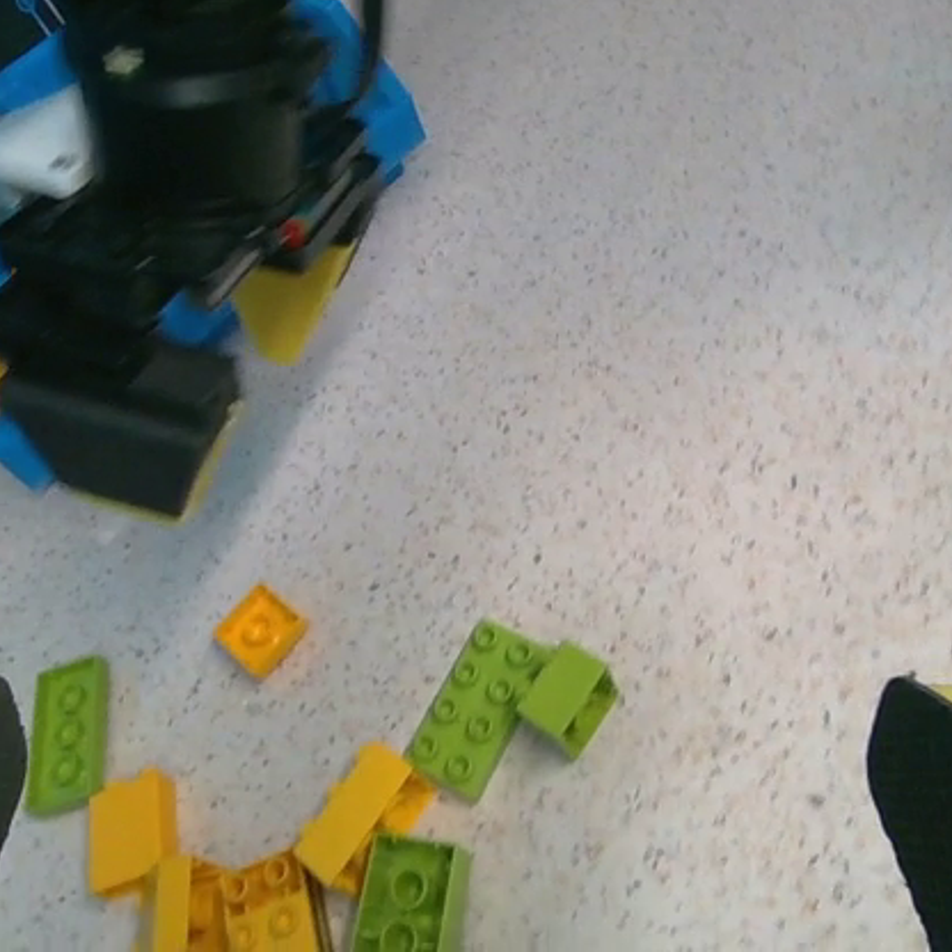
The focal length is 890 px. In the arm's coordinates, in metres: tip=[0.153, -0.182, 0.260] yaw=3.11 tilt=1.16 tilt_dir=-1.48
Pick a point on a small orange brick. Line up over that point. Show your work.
Small orange brick: pixel (262, 628)
Going straight down, the gripper lands: below the picture
Error right in the picture: about -0.157 m
Error up in the picture: about 0.136 m
Picture right, in the arm's axes = (cos(yaw), sin(yaw)) = (cos(3.11), sin(3.11)) = (-1.000, 0.032)
Picture up, in the arm's axes = (-sin(yaw), cos(yaw)) = (-0.032, -1.000)
Move = error right * picture right + error up * picture up = -0.157 * (-1.000, 0.032) + 0.136 * (-0.032, -1.000) = (0.153, -0.141) m
Target = tip + move = (0.153, -0.182) + (0.153, -0.141) = (0.306, -0.323) m
Length of the move = sqrt(0.153^2 + (-0.141)^2) = 0.208 m
Lined up before moving (within 0.02 m)? 0.208 >= 0.02, so no
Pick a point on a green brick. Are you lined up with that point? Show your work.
Green brick: pixel (481, 710)
Going straight down, the gripper lands: below the picture
Error right in the picture: about -0.058 m
Error up in the picture: about 0.089 m
Picture right, in the arm's axes = (cos(yaw), sin(yaw)) = (cos(3.11), sin(3.11)) = (-1.000, 0.032)
Picture up, in the arm's axes = (-sin(yaw), cos(yaw)) = (-0.032, -1.000)
Move = error right * picture right + error up * picture up = -0.058 * (-1.000, 0.032) + 0.089 * (-0.032, -1.000) = (0.055, -0.091) m
Target = tip + move = (0.153, -0.182) + (0.055, -0.091) = (0.208, -0.273) m
Length of the move = sqrt(0.055^2 + (-0.091)^2) = 0.106 m
Lined up (within 0.02 m)? 0.106 >= 0.02, so no
